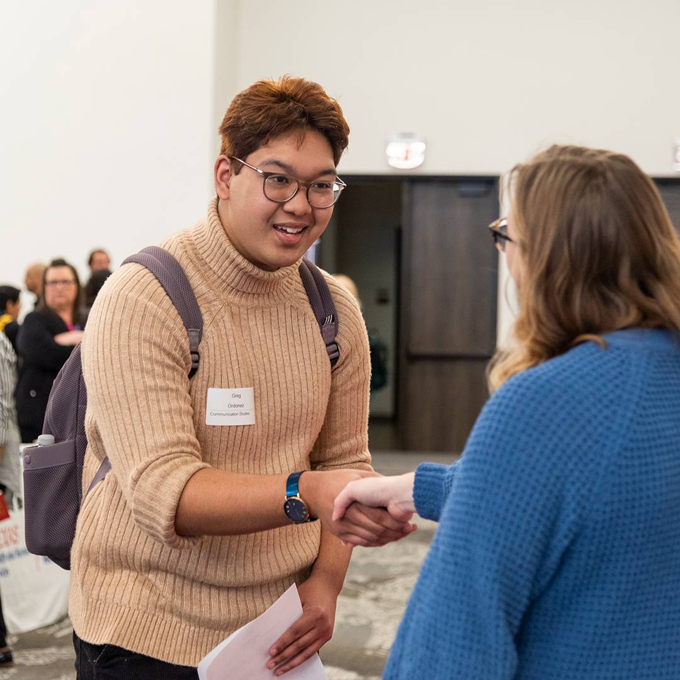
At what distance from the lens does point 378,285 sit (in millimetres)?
13875

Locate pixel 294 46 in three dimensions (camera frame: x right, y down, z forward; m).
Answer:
(-0.47, -3.04, 9.66)

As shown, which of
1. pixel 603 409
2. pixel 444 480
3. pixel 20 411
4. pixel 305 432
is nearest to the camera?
pixel 603 409

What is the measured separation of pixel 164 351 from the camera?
153 centimetres

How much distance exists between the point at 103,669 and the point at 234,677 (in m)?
0.22

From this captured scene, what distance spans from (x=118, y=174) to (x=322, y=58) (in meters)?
2.45

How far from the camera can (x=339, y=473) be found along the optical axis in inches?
61.9

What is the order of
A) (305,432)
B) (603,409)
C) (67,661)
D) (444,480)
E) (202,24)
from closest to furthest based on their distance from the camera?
1. (603,409)
2. (444,480)
3. (305,432)
4. (67,661)
5. (202,24)

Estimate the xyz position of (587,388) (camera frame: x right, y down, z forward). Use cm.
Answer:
(29, 6, 109)

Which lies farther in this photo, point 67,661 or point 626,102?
point 626,102

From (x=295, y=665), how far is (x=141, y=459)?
498mm

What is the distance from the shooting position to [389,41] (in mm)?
9500

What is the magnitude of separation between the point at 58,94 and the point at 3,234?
1456mm

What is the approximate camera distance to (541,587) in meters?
1.09

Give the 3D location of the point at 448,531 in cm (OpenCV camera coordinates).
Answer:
(13, 23, 111)

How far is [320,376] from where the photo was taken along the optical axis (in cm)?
175

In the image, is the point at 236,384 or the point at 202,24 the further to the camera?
the point at 202,24

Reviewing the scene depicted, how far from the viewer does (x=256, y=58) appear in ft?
31.9

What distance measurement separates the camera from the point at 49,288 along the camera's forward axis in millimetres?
5484

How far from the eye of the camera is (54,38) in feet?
29.3

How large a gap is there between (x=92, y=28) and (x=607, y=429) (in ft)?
29.0

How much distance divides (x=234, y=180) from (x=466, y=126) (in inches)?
319

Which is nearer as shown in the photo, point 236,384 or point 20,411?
point 236,384
